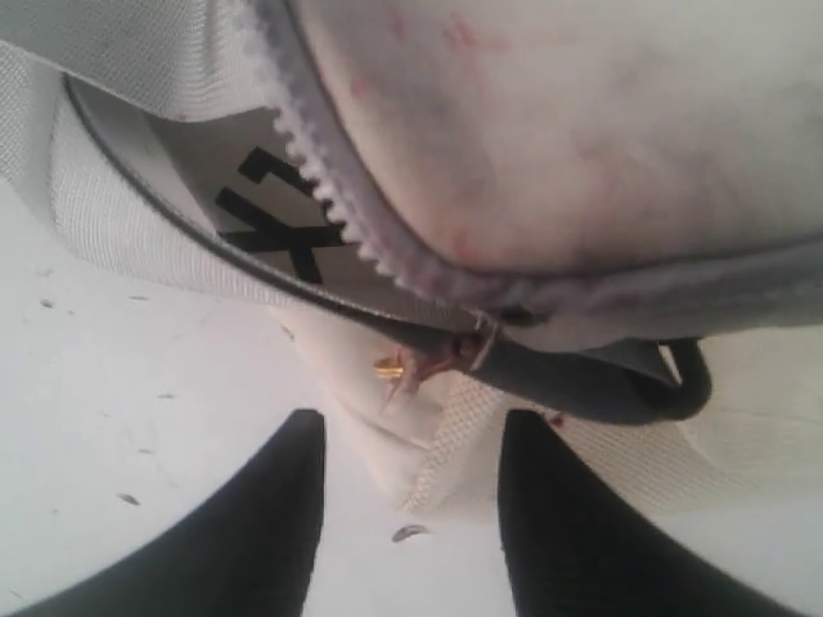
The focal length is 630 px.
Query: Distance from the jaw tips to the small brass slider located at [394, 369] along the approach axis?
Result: 1.8 inches
